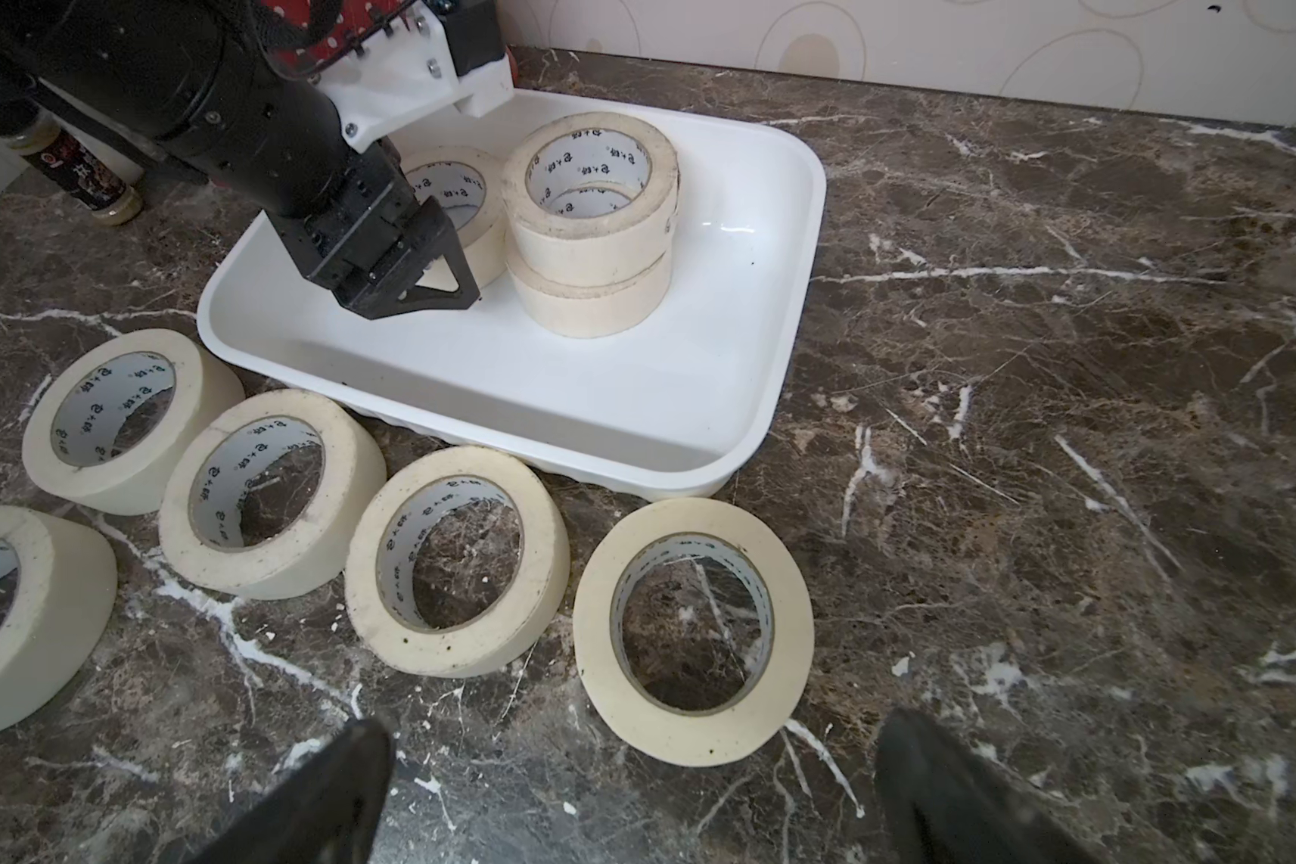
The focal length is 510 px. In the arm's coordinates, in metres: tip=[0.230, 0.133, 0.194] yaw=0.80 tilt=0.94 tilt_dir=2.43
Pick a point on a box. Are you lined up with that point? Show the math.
Box: pixel (624, 392)
Where the gripper would land, going straight down: (667, 735)
Offset right in the picture: about -0.028 m
Offset up in the picture: about 0.189 m
Picture right, in the arm's axes = (cos(yaw), sin(yaw)) = (cos(0.80), sin(0.80)) = (0.697, 0.717)
Picture up, in the arm's axes = (-sin(yaw), cos(yaw)) = (-0.717, 0.697)
Move = offset right * picture right + offset up * picture up = -0.028 * (0.697, 0.717) + 0.189 * (-0.717, 0.697) = (-0.155, 0.112) m
Goal = tip + move = (0.230, 0.133) + (-0.155, 0.112) = (0.075, 0.245) m
Length of the move = sqrt((-0.155)^2 + 0.112^2) = 0.191 m
Lined up (within 0.02 m)? 0.191 >= 0.02, so no
